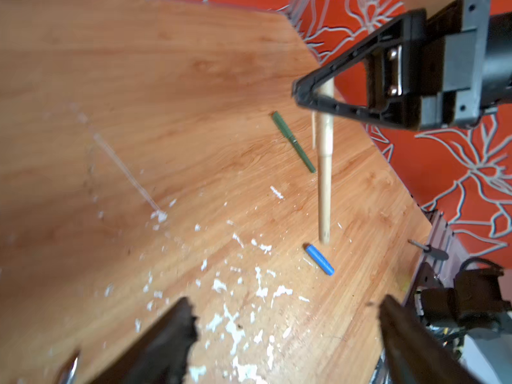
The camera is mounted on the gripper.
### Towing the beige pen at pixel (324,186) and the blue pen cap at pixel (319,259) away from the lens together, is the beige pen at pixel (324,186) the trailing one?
yes

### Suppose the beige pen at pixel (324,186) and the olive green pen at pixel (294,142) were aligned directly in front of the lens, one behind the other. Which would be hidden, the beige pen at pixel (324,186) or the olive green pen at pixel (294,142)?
the olive green pen

